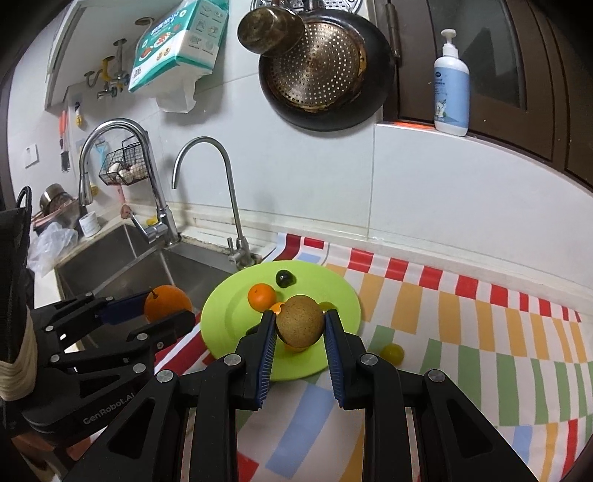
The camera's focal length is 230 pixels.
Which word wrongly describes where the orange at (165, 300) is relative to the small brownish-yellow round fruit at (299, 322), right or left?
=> Right.
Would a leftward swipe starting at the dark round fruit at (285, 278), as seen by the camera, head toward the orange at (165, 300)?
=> Yes.
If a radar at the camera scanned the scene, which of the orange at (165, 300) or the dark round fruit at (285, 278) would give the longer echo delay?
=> The dark round fruit.
